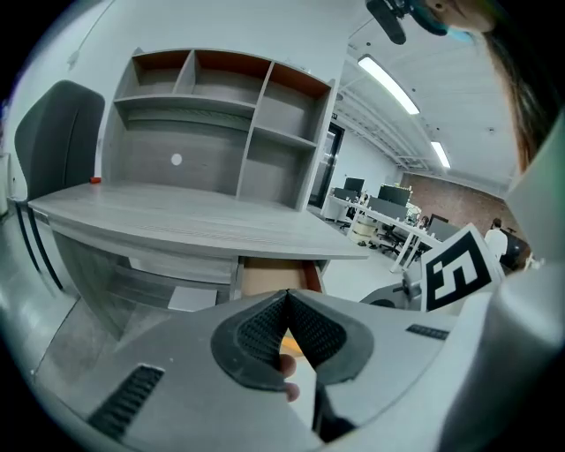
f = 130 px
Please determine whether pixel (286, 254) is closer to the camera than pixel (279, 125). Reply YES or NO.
YES
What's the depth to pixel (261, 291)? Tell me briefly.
Looks like 11.3 inches.
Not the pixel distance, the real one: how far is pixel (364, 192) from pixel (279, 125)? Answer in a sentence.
My estimate is 110.3 inches.
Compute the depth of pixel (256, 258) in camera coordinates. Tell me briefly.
13.7 inches.
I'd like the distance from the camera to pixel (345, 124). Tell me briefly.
Estimated at 102.9 inches.
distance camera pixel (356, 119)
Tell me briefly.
Close to 98.6 inches.
